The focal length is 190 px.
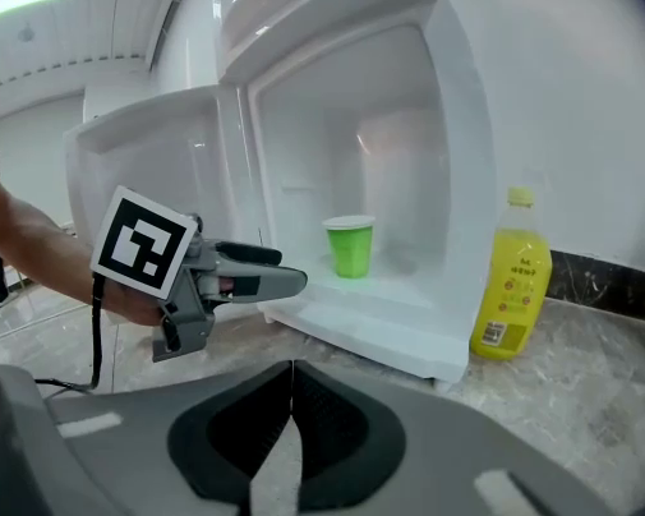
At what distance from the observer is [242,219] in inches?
10.06

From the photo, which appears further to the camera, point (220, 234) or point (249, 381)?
point (220, 234)

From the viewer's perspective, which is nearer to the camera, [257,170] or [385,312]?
[385,312]

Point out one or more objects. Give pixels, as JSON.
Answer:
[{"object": "yellow plastic bottle", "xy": [512, 281]}]

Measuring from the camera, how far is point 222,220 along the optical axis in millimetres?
268

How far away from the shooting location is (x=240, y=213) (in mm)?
253

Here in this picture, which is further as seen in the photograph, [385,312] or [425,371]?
[385,312]

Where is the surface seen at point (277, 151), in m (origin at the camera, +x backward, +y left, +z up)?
(-0.260, 0.062, 0.158)

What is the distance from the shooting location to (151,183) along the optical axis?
0.706 feet

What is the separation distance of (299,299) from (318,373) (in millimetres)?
193

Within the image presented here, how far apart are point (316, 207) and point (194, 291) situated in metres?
0.255

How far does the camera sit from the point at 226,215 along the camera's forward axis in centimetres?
26.5

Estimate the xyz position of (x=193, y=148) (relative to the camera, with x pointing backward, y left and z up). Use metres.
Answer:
(-0.231, 0.187, 0.169)

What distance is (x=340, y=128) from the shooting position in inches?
12.49

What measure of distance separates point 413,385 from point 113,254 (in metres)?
0.280

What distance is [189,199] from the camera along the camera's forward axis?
0.246 meters

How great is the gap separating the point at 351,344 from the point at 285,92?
0.333 metres

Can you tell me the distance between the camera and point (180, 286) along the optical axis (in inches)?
4.47
